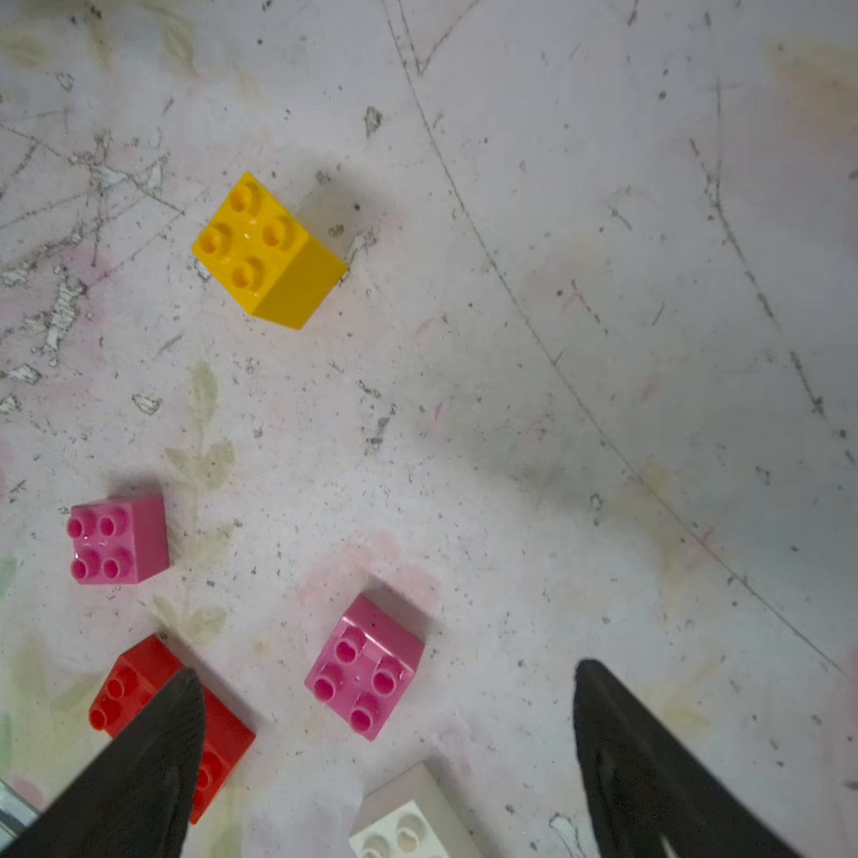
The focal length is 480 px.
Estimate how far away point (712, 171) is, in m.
0.16
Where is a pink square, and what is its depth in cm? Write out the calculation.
Position in the image: (362, 671)
Endpoints: (326, 642), (404, 691)
Size in pixels = √((404 − 326)² + (691 − 642)²) = 92 px
True size ≈ 3.1 cm
Distance from the camera = focal length × true size / size in pixels = 480 × 3.1 / 92 = 16.2 cm
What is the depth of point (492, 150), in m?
0.17
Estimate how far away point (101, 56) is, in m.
0.22
